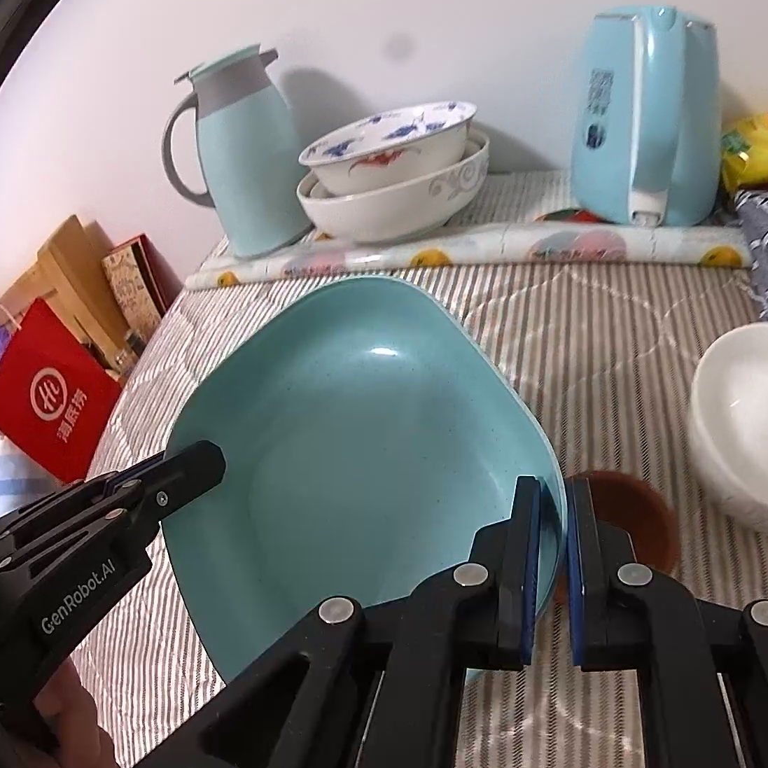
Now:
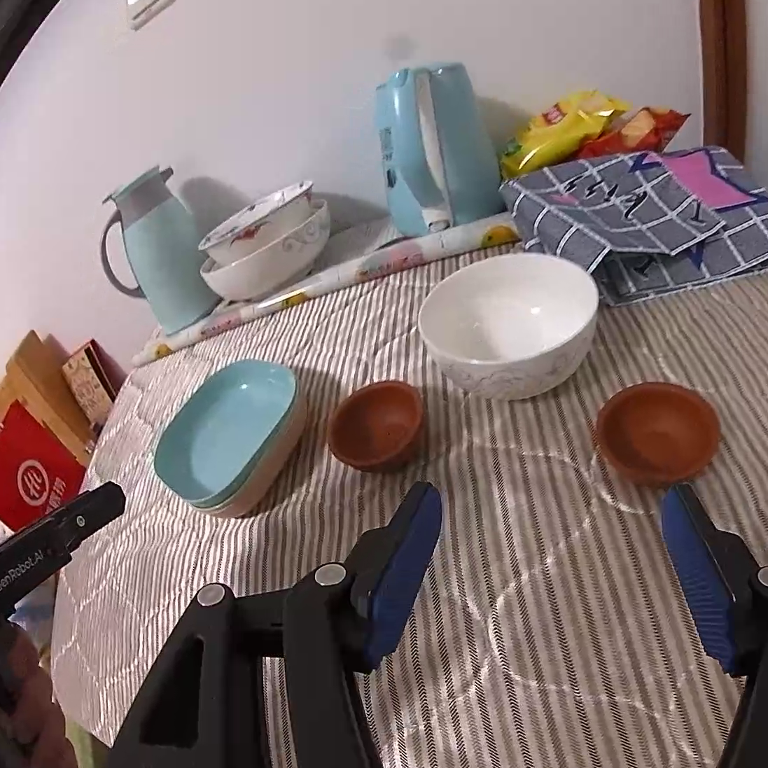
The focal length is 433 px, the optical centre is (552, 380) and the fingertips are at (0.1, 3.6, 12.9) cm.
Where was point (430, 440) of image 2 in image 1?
[656, 558]
